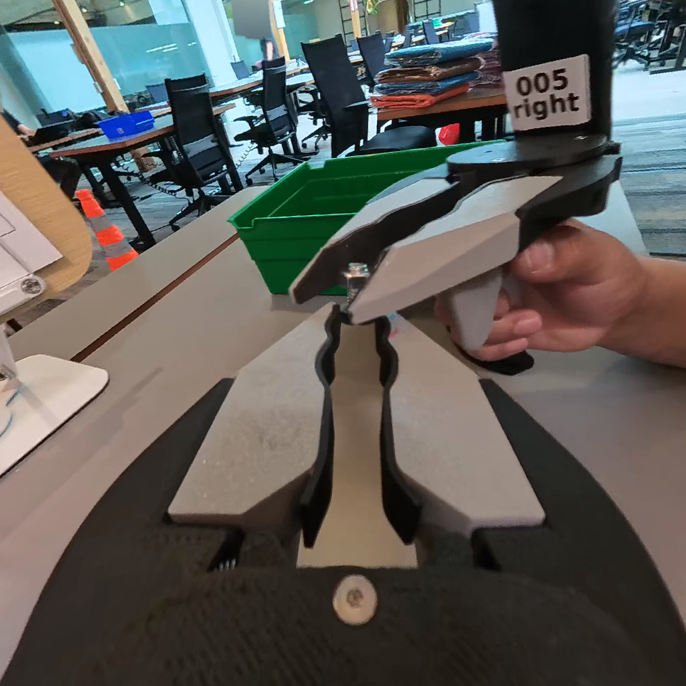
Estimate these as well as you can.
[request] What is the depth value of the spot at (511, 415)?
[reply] about 3.3 in
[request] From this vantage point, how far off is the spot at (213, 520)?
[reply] about 2.5 in
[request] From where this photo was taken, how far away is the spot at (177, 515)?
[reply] about 2.6 in
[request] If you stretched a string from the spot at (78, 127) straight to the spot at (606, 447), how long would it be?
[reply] about 216.1 in
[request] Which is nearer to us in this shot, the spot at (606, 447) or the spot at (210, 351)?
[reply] the spot at (606, 447)
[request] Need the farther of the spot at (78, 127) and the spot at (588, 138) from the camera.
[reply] the spot at (78, 127)
